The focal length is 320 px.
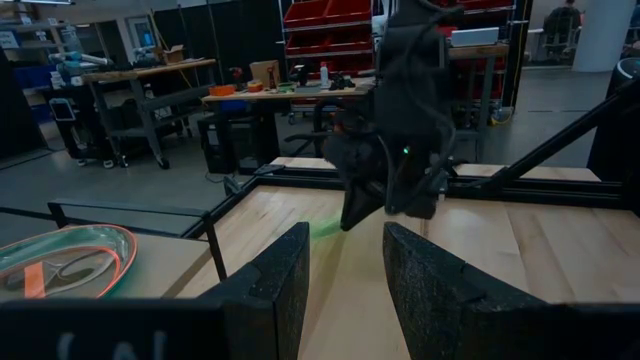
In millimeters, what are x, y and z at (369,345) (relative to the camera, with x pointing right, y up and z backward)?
(53, -181, -358)

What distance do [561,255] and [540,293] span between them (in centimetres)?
10.1

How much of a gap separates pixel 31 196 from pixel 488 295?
4144 millimetres

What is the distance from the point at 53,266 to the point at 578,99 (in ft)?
18.200

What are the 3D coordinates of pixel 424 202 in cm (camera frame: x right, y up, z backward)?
(11.4, -2.2, -36.0)

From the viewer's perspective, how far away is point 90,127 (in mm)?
3525

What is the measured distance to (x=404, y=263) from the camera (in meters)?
0.086

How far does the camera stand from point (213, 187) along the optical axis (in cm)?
293.3

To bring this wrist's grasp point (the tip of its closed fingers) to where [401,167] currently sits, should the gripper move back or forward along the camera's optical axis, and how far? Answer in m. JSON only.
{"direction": "forward", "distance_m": 0.244}

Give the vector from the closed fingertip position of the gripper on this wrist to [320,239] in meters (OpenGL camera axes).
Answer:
(-0.013, -0.077, -0.447)

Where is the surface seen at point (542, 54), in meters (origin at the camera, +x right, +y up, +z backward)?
(3.411, 1.992, -4.958)

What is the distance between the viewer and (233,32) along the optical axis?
14.546ft

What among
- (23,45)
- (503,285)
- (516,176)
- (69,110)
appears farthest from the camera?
(23,45)

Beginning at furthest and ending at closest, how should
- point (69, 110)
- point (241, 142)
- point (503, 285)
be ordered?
point (69, 110), point (241, 142), point (503, 285)

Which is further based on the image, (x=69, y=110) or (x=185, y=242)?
(x=69, y=110)

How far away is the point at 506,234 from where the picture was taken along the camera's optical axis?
0.524m

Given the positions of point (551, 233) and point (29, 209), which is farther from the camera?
point (29, 209)

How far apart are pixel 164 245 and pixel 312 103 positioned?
3.112m

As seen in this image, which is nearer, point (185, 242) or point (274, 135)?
point (185, 242)

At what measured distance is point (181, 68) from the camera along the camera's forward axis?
3.518 m

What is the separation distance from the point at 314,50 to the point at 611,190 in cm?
350.0

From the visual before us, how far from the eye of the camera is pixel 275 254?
79mm

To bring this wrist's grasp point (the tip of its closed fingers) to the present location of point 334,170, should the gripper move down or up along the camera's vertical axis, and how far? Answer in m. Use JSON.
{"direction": "up", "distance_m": 0.050}

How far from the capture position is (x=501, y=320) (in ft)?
0.161

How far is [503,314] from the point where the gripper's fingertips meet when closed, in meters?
0.063

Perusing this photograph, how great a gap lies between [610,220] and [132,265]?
69.5 cm

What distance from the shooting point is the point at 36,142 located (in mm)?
4367
